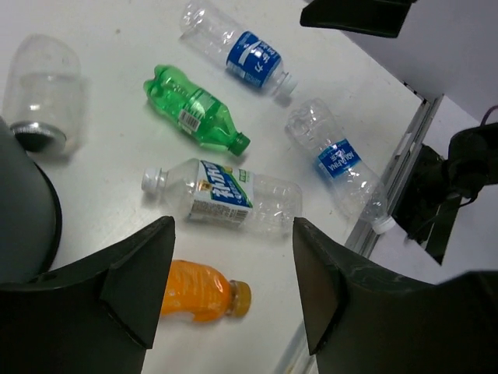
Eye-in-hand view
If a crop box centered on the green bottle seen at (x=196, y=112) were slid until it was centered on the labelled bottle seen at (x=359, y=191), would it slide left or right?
right
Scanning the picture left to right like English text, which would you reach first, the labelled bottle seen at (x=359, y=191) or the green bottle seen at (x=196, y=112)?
the green bottle
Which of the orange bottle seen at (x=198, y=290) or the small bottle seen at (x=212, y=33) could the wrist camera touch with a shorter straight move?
the orange bottle
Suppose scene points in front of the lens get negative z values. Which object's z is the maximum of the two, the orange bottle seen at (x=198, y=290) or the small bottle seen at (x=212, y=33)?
the orange bottle
